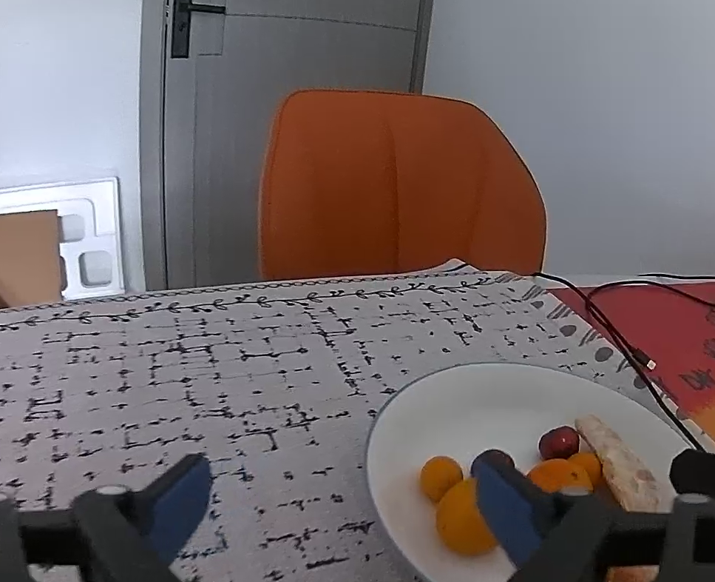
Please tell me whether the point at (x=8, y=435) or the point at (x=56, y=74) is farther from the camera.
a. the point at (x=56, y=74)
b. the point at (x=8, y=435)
a
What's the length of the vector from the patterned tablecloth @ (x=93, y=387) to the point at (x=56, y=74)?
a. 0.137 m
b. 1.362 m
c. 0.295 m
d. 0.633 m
b
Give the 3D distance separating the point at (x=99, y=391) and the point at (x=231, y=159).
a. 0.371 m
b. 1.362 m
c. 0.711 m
b
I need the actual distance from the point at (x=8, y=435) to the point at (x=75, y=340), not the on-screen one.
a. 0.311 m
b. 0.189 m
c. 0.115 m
c
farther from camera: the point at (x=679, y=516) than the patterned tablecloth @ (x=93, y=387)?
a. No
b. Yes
a
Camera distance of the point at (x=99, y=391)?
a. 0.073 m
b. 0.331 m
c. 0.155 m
b
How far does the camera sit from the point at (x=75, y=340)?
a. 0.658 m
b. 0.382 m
b
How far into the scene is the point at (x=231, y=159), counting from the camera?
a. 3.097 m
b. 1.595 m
b
